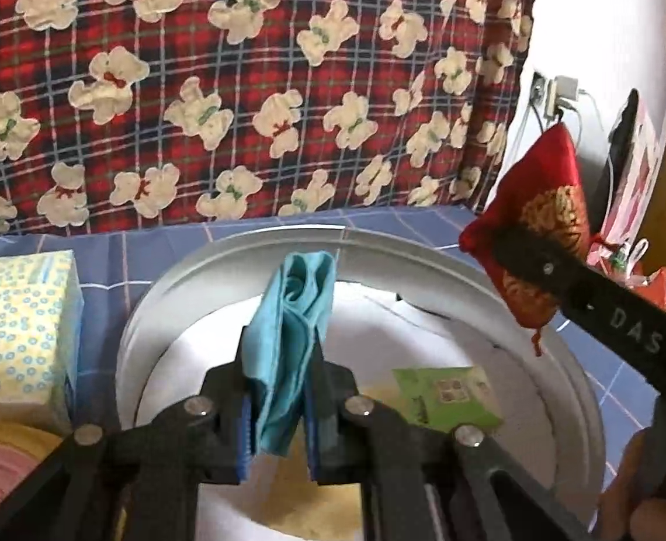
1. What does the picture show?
A black gripper holds a folded teal cloth over a large round metal container, with a teddy bear-patterned plaid fabric behind it and a second gripper holding a red pouch on the right.
2. Depth to the point at column 86, row 431, please. Answer in mm. No need to be exact.
Estimated at 61 mm.
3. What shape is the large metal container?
Round
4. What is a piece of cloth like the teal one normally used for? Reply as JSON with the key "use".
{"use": "wiping or cleaning"}
